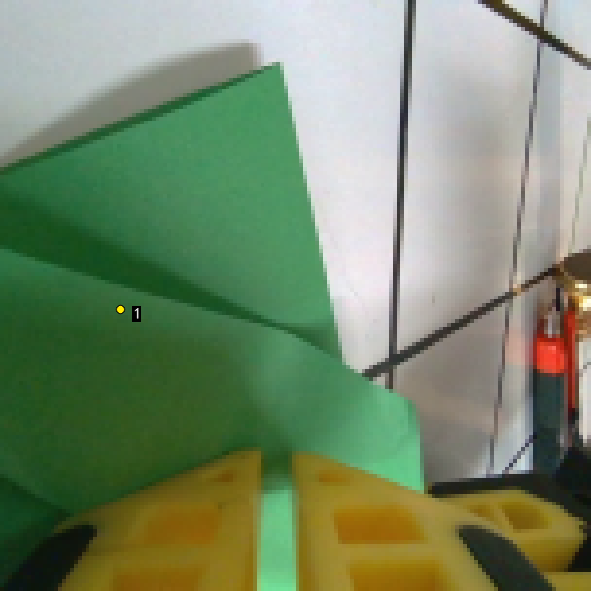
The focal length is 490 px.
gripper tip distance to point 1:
4.8 cm
